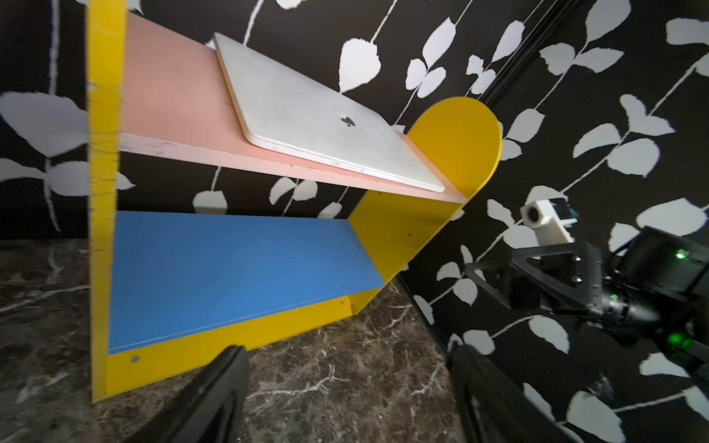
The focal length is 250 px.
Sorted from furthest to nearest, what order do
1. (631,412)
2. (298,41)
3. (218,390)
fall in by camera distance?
(631,412), (298,41), (218,390)

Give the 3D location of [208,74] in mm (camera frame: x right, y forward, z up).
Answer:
(-135, 241, 128)

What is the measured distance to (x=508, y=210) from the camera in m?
0.736

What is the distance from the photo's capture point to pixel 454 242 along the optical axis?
2.769 ft

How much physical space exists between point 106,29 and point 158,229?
0.355 meters

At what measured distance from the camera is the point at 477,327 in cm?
78.5

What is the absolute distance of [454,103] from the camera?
1.625ft

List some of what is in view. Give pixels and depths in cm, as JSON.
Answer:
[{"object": "laptop lid", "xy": [307, 115], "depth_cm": 27.3}]

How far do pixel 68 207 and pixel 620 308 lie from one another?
813 mm

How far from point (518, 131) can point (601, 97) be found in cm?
17.5

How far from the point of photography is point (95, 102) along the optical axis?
12.3cm

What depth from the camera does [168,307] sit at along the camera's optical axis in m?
0.325

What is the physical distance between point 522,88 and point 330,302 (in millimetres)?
788

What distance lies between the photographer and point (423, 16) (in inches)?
20.04

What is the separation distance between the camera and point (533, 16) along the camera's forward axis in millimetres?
650

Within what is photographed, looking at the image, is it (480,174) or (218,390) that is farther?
(480,174)

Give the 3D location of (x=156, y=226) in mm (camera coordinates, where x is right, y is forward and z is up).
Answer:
(-301, 391, -17)

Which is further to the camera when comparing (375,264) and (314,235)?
(375,264)
